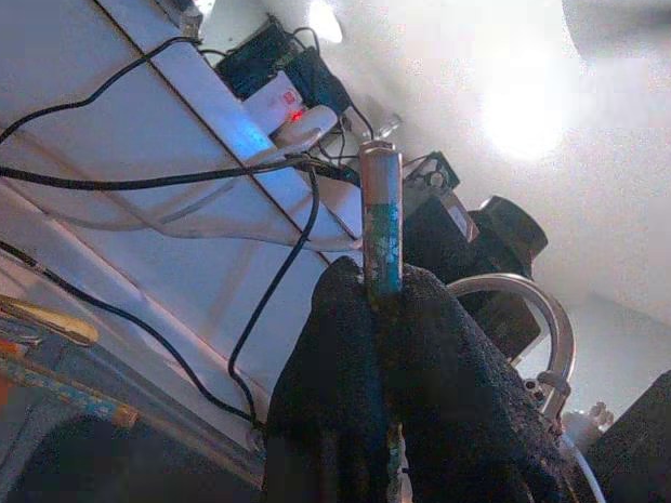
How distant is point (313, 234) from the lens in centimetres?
44.6

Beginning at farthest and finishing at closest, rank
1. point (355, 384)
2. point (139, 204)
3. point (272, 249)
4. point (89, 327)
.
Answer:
point (272, 249) > point (139, 204) > point (89, 327) > point (355, 384)

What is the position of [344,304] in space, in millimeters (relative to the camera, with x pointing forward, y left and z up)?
(80, -2, -10)

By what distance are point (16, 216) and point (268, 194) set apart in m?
0.215

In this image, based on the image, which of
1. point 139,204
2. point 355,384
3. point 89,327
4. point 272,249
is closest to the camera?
point 355,384

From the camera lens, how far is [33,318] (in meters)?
0.218

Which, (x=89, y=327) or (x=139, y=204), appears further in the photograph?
(x=139, y=204)

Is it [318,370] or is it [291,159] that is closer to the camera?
[318,370]

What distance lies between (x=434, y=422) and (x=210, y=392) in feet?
1.511

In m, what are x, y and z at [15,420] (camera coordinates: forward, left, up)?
(0.262, 0.190, -0.101)

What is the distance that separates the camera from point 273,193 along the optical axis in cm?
42.9

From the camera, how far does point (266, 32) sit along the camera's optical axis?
17.65 inches

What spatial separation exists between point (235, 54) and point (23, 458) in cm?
37.8

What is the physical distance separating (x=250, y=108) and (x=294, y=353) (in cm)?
41.9

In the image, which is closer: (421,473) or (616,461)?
(421,473)

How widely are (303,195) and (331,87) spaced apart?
0.131m

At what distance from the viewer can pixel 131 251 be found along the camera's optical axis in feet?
1.399

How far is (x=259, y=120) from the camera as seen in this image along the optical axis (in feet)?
1.493

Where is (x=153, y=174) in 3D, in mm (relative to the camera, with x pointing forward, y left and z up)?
(392, 163, 68)

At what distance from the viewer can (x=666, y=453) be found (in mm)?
485

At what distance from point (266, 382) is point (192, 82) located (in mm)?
337

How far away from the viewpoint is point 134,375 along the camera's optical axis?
1.276 ft

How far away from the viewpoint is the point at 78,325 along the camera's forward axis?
238 mm
